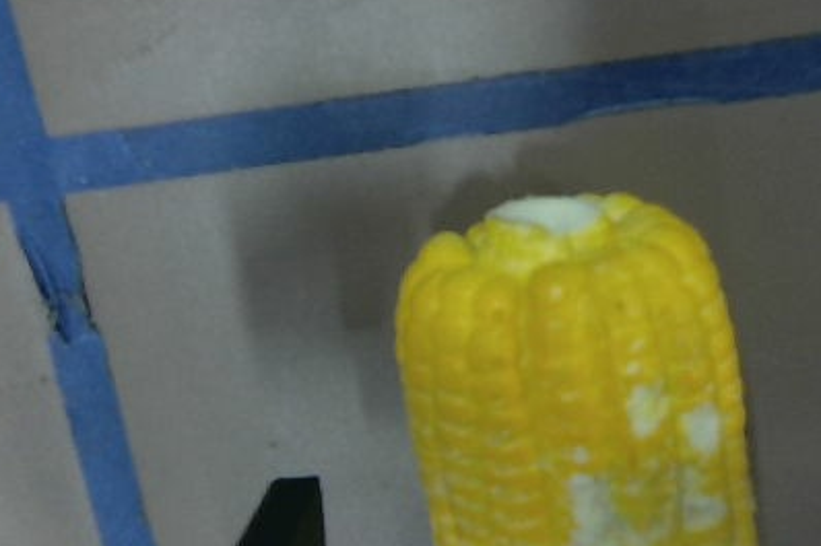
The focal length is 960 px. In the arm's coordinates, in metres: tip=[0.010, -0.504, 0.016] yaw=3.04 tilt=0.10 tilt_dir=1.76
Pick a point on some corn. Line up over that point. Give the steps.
Corn: at (566, 340)
Spot straight below the gripper: (607, 496)
Offset right in the picture ≈ -0.008 m
Offset up in the picture ≈ 0.038 m
Picture right, in the arm's axes = (cos(yaw), sin(yaw)) = (cos(3.04), sin(3.04)) = (-0.995, 0.101)
Picture up, in the arm's axes = (-sin(yaw), cos(yaw)) = (-0.101, -0.995)
Move = offset right × picture right + offset up × picture up = -0.008 × (-0.995, 0.101) + 0.038 × (-0.101, -0.995) = (0.004, -0.039) m
New position = tip + move = (0.010, -0.504) + (0.004, -0.039) = (0.014, -0.543) m
Distance to move = √(0.004² + (-0.039)²) = 0.039 m
Lined up before moving (within 0.02 m)? 0.039 ≥ 0.02, so no
